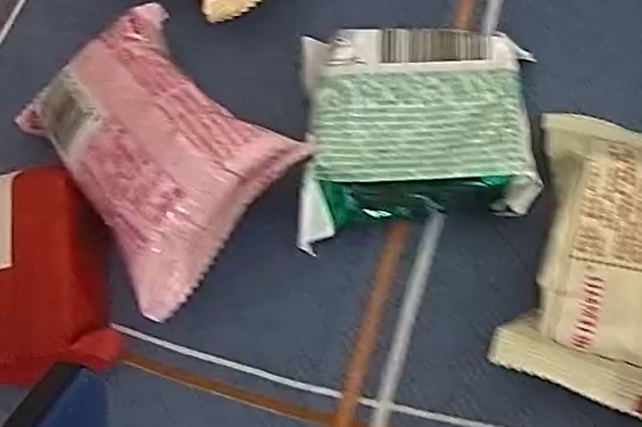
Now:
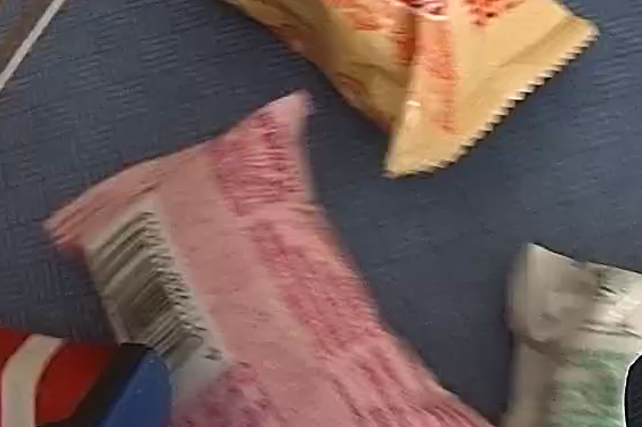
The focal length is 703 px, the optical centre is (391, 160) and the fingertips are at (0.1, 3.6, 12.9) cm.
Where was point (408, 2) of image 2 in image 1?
out of view
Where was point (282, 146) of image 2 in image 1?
[146, 20]
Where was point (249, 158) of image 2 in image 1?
[123, 26]
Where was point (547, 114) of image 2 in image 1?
out of view
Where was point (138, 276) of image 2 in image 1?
[62, 104]
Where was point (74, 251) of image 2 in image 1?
[34, 112]
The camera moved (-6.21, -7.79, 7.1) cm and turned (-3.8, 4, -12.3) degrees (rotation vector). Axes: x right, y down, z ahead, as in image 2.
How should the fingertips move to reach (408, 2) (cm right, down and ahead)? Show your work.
Same point in image 1: out of view, so can't triangulate
Depth ≈ 14.0 cm
Right of the camera = (x − centre x) × depth ÷ focal length = (408 − 391) × 14.0 ÷ 703 = 0.3 cm
Down from the camera = (y − centre y) × depth ÷ focal length = (2 − 160) × 14.0 ÷ 703 = -3.1 cm
Offset = (right, down, depth) − fingertips = (0.3, -3.1, 14.0) − (0.1, 3.6, 12.9) = (0.2, -6.7, 1.1) cm
Between the fingers? no
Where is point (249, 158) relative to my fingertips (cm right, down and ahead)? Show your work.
Same point in image 1: (123, 26)
Lens distortion: too large to triangulate
Depth ≈ 13.6 cm
Right of the camera = (x − centre x) × depth ÷ focal length = (249 − 391) × 13.6 ÷ 703 = -2.7 cm
Down from the camera = (y − centre y) × depth ÷ focal length = (158 − 160) × 13.6 ÷ 703 = 0.0 cm
Offset = (right, down, depth) − fingertips = (-2.7, 0.0, 13.6) − (0.1, 3.6, 12.9) = (-2.8, -3.6, 0.7) cm
Between the fingers? no
